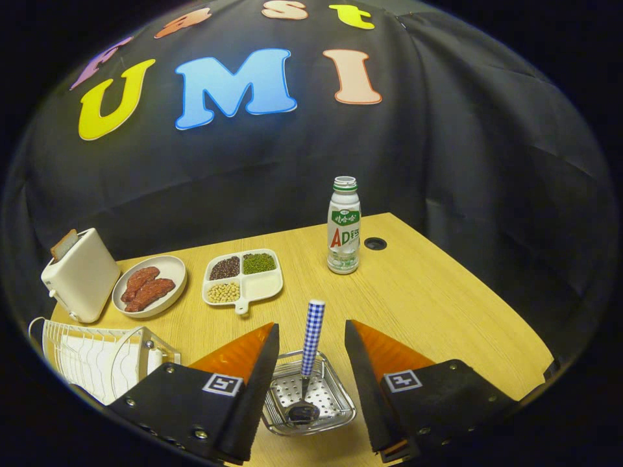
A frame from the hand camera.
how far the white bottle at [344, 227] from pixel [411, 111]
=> The white bottle at [344, 227] and pixel [411, 111] sit about 633mm from each other.
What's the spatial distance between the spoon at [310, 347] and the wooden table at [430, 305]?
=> The vector from the spoon at [310, 347] to the wooden table at [430, 305] has a length of 244mm.
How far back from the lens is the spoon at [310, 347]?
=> The camera is separated from the spoon at [310, 347] by 126mm.
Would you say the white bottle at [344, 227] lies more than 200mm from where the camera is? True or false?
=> true
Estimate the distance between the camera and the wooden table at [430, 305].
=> The camera is separated from the wooden table at [430, 305] by 278mm.
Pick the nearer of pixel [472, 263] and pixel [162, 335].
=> Comparing how far pixel [472, 263] and pixel [162, 335] are from the camera, the nearer is pixel [162, 335].
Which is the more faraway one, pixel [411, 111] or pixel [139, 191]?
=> Between pixel [139, 191] and pixel [411, 111], the one that lies farther from the camera is pixel [411, 111].
